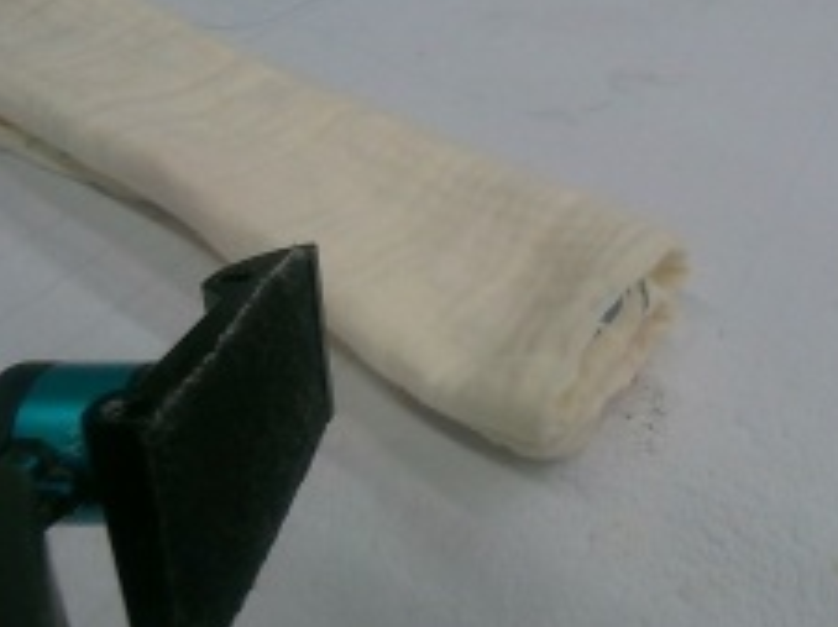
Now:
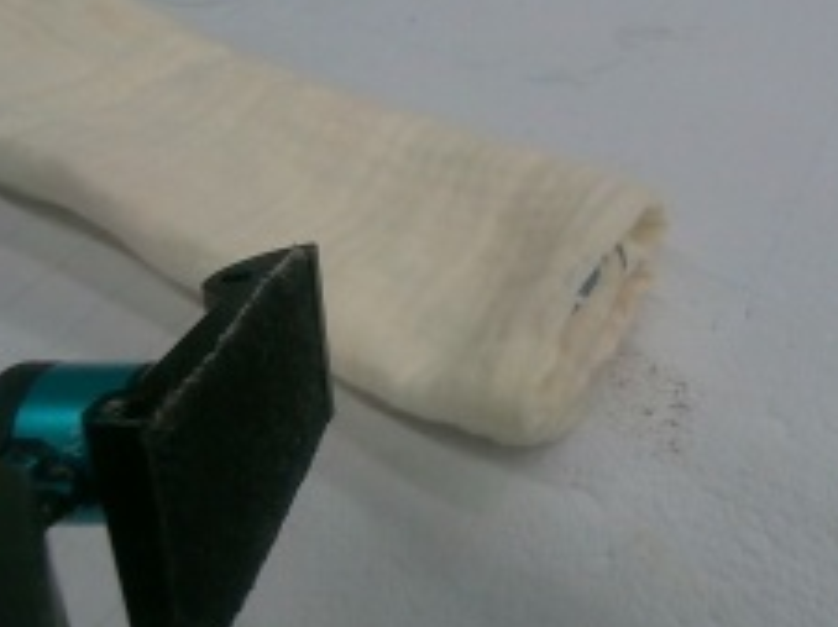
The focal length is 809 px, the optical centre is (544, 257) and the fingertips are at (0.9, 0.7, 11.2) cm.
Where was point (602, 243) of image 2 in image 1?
[626, 277]
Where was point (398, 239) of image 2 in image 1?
[442, 254]
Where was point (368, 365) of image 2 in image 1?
[404, 364]
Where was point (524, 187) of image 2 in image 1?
[560, 222]
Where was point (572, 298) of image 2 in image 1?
[595, 324]
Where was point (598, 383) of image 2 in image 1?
[611, 411]
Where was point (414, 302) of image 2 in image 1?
[450, 312]
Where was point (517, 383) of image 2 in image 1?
[538, 394]
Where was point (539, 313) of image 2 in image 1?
[564, 334]
